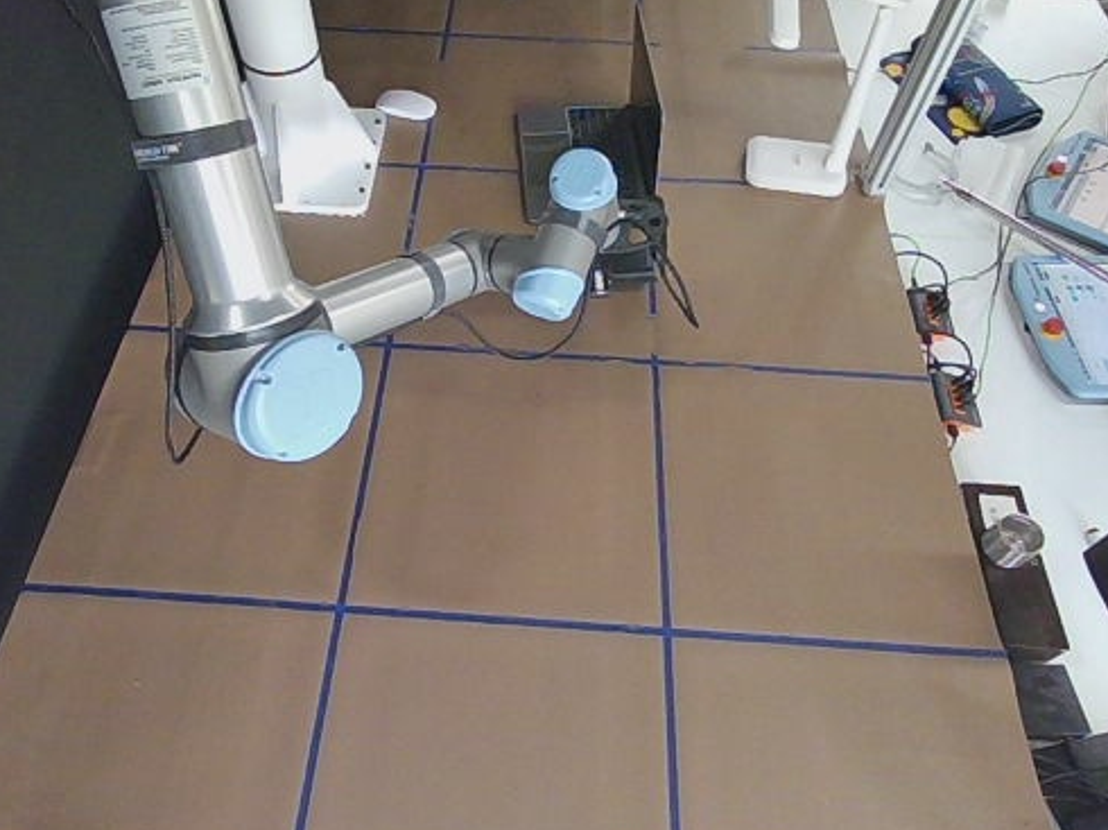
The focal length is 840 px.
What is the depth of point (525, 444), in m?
1.156
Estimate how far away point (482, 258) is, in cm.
103.6
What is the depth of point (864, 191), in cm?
143.3
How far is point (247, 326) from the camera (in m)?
0.672
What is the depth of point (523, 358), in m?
1.236
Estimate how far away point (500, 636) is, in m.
1.003
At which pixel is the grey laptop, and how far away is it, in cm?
(629, 134), 151.8 cm
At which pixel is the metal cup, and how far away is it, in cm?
(1016, 539), 108.9 cm
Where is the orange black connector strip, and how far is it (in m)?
(957, 392), 1.283 m
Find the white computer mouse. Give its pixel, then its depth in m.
(412, 105), 1.545 m
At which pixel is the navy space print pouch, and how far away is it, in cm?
(971, 100), 172.4 cm
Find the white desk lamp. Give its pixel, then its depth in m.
(776, 166), 1.451 m
